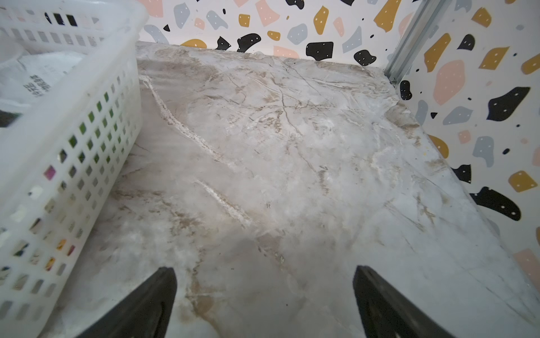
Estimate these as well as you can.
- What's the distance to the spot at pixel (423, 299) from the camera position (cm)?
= 14.9
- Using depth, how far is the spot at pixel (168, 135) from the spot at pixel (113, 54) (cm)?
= 11.7
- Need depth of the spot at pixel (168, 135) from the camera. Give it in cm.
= 22.0
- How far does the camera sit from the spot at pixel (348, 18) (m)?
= 0.358
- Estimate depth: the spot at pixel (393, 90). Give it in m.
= 0.338
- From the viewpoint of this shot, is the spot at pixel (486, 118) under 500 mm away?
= Yes.
